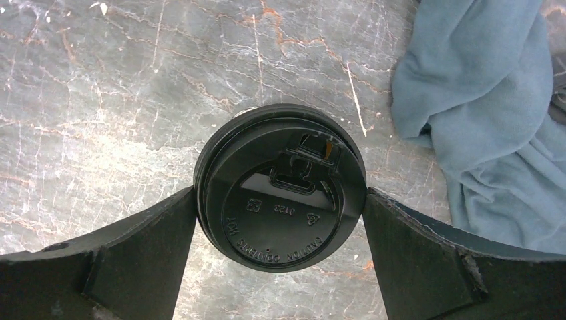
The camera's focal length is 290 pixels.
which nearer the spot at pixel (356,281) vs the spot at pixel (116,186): the spot at pixel (116,186)
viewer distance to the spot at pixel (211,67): 24.2 cm
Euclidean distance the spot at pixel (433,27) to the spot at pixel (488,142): 10.2 cm
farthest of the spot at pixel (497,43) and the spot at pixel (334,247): the spot at pixel (497,43)
